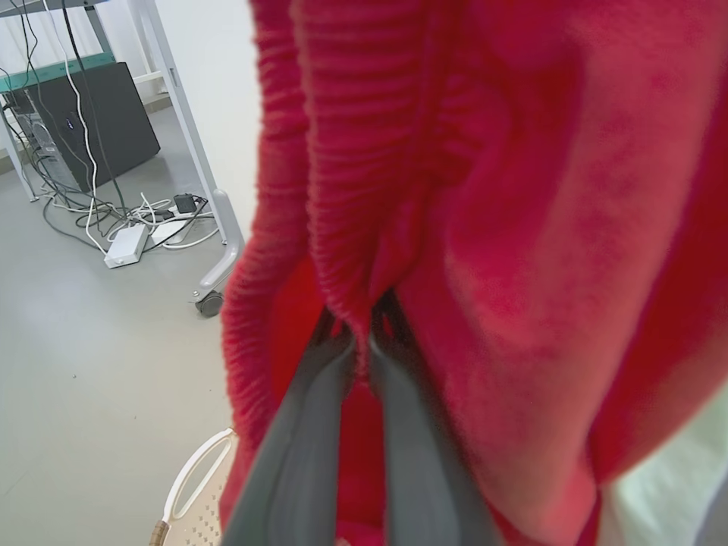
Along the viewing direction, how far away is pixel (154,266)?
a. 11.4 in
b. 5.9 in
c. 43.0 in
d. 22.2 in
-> c. 43.0 in
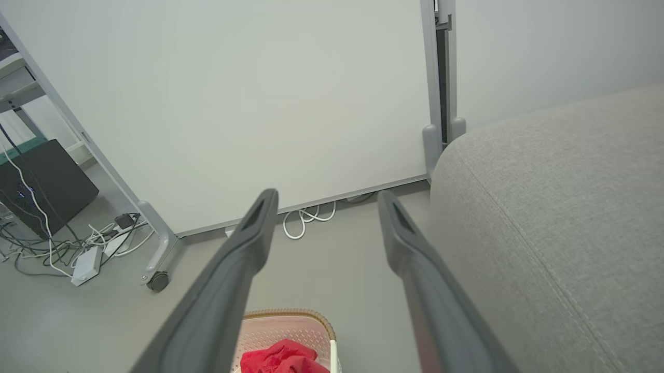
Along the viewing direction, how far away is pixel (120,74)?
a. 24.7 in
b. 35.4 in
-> a. 24.7 in
